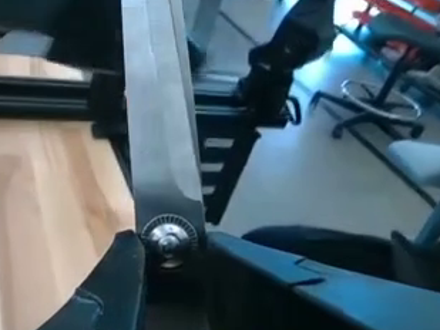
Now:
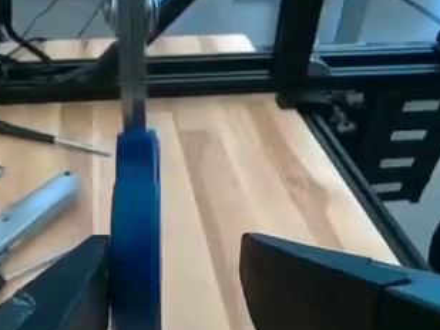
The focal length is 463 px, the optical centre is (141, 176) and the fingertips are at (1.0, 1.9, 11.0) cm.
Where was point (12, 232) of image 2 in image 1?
out of view
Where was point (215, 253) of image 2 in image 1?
[4, 284]
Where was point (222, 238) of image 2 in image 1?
[14, 267]
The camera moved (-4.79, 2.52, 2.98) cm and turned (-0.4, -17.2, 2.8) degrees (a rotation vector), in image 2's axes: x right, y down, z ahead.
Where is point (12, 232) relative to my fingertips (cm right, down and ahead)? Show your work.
Same point in image 1: out of view, so can't triangulate
Estimated depth: about 34.7 cm
Right of the camera = (x - centre x) * depth / focal length = (12 - 141) * 34.7 / 463 = -9.7 cm
Down from the camera = (y - centre y) * depth / focal length = (232 - 176) * 34.7 / 463 = 4.2 cm
Offset = (right, down, depth) - fingertips = (-9.7, 4.2, 34.7) - (1.0, 1.9, 11.0) = (-10.7, 2.3, 23.7) cm
Between the fingers? no
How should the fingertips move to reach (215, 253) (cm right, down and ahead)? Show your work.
Same point in image 1: (4, 284)
Lens distortion: small
Corrected for the turn = (4, 284) rotated by (0.4, 17.2, -2.8) degrees = (152, 279)
Disparity in x = 152 - 215 = -63 px
Pixels from centre = 152 - 141 = 11 px
Depth = (focal length * move right - pixels from centre * move ahead) / disparity = (463 * (-4.79) - 11 * 2.98) / (-63) = (-2217.77 - 32.78) / (-63) = -2250.55 / (-63) = 35.7 cm
Right of the camera = (x - centre x) * depth / focal length = (215 - 141) * 35.7 / 463 = 5.7 cm
Down from the camera = (y - centre y) * depth / focal length = (253 - 176) * 35.7 / 463 = 5.9 cm
Offset = (right, down, depth) - fingertips = (5.7, 5.9, 35.7) - (1.0, 1.9, 11.0) = (4.7, 4.0, 24.7) cm
Between the fingers? no
